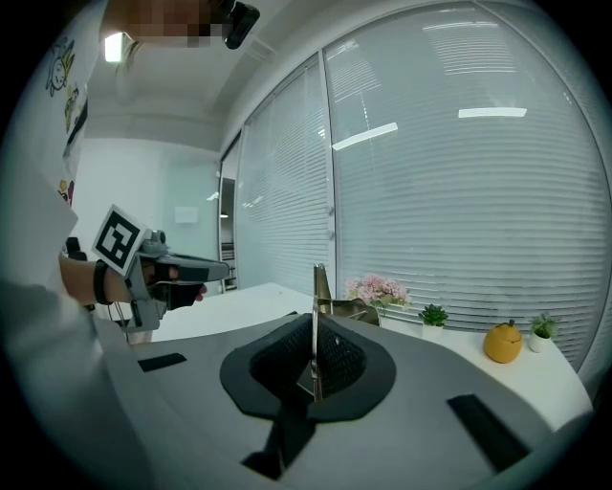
<question>Out of pixel (x=320, y=184) and pixel (x=229, y=239), which one is the farther away?</question>
<answer>Pixel (x=229, y=239) is deeper.</answer>
<question>Out of pixel (x=249, y=114) and pixel (x=233, y=152), which one is the farther away?</question>
<answer>Pixel (x=233, y=152) is deeper.</answer>
<question>Out of pixel (x=261, y=116) and pixel (x=351, y=145), which one is the farther away?</question>
<answer>Pixel (x=261, y=116) is deeper.</answer>
<question>How far back from the lens is pixel (x=354, y=181)?</question>
<answer>Somewhere near 0.49 metres.</answer>
<question>How far does pixel (x=320, y=184) sit from pixel (x=233, y=152)?</question>
<answer>Best guess: 1.95 metres.</answer>
<question>If you stretched a string from pixel (x=261, y=116) straight to pixel (x=249, y=114), how long would it be?</question>
<answer>About 0.29 metres apart.</answer>
